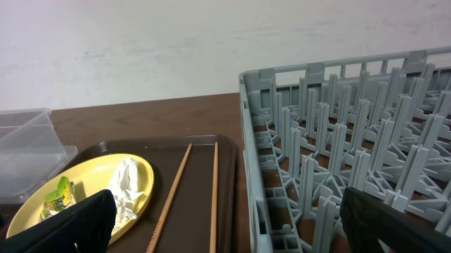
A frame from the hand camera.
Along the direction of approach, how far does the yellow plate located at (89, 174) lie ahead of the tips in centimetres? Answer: 23.4
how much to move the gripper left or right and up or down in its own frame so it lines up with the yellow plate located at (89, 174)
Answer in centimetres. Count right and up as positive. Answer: [-22.3, -15.9]
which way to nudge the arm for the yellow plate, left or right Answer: left
